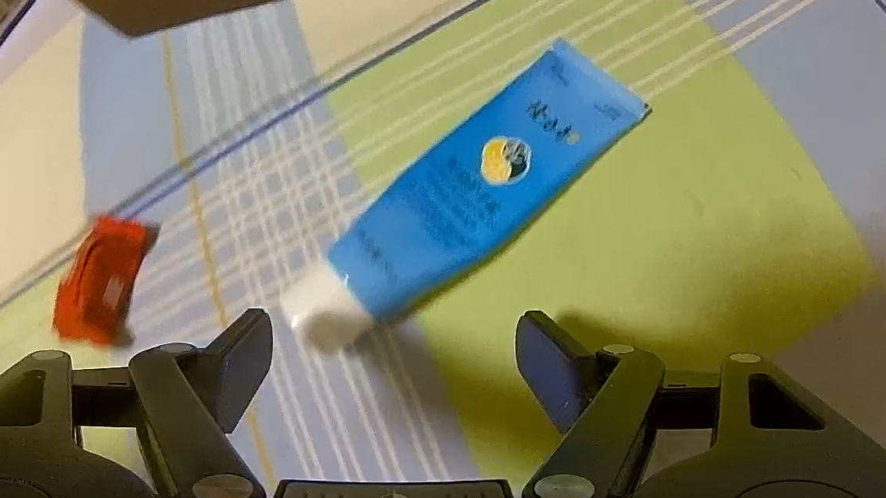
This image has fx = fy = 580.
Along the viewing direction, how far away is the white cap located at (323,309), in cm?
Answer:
18.4 cm
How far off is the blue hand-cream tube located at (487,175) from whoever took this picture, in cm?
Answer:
19.9 cm
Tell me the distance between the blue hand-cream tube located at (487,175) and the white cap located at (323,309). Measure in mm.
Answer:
71 mm
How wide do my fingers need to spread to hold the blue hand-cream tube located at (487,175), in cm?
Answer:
4.2 cm
